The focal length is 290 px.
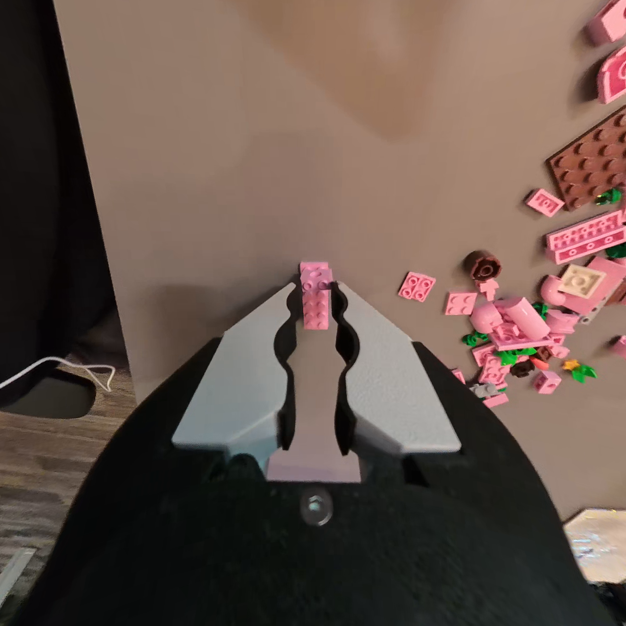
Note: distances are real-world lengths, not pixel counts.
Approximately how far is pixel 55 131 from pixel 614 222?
27.4 cm

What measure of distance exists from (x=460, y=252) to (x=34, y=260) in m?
0.22

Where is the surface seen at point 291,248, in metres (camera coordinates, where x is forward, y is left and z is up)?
(0.162, 0.012, 0.037)

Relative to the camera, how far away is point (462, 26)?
107 millimetres

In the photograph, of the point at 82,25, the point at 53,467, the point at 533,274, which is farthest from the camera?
the point at 53,467

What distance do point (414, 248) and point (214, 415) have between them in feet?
0.45

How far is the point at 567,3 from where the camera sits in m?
0.10

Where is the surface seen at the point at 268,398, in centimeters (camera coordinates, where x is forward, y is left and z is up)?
(7.5, 1.1, -2.2)

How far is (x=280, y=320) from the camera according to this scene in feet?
0.34

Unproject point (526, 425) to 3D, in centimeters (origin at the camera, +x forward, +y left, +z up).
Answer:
(25.0, -18.9, -9.9)

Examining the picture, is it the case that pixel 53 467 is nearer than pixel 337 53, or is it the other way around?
pixel 337 53

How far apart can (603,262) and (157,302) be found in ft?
0.86

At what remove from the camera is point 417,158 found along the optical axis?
13.4 centimetres

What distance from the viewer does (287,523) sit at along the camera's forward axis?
0.05 meters

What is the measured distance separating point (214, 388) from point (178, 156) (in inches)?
4.67

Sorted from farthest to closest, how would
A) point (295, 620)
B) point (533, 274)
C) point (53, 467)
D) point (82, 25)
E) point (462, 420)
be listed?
point (53, 467), point (533, 274), point (82, 25), point (462, 420), point (295, 620)

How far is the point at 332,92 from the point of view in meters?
0.12

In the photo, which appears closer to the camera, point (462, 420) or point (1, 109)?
point (462, 420)

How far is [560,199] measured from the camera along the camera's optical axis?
0.465 feet

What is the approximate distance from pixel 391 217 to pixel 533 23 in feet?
0.28

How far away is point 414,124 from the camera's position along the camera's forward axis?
4.95 inches

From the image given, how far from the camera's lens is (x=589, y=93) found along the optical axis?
0.384ft

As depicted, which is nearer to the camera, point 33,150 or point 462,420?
point 462,420
